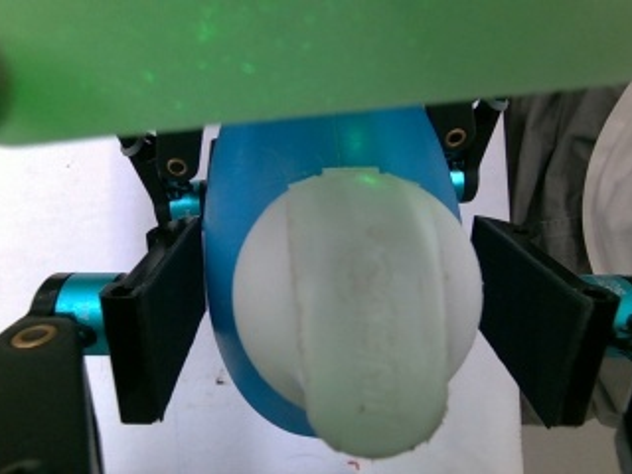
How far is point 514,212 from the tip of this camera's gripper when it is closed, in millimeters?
343

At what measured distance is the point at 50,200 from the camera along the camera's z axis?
1.186 ft

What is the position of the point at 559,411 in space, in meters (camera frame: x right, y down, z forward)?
(0.042, 0.030, 0.075)

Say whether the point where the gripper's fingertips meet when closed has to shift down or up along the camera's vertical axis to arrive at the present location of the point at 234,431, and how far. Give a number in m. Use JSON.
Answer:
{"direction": "down", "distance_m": 0.161}

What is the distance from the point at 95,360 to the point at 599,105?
0.49 metres

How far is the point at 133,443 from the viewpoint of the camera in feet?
1.19

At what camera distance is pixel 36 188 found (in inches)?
14.22

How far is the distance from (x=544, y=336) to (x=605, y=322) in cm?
1.1

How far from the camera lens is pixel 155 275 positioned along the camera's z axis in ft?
0.24

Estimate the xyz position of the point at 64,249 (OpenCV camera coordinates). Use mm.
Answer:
(-218, 11, 361)

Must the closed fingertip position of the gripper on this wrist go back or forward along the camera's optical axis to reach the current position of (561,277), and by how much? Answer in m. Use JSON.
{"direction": "back", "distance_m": 0.042}

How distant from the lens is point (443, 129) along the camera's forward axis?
111 millimetres

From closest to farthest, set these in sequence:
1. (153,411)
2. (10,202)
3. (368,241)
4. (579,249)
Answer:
1. (368,241)
2. (153,411)
3. (10,202)
4. (579,249)

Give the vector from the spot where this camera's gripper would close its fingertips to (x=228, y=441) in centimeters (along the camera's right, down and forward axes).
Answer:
(-8.1, 16.9, 25.3)

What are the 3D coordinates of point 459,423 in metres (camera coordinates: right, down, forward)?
(0.124, 0.162, 0.375)

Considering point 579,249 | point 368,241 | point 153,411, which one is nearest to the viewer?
point 368,241

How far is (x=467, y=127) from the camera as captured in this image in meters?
0.11

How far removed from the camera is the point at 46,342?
2.47 inches

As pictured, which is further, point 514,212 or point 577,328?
point 514,212

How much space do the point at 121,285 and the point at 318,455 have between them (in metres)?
0.35

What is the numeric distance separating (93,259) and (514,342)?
361mm

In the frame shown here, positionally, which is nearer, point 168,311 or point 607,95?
point 168,311

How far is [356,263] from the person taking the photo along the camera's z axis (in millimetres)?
52

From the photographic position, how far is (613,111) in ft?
1.20

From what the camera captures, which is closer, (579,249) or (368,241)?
(368,241)

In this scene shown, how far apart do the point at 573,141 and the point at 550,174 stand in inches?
1.31

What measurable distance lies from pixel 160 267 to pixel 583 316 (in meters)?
0.07
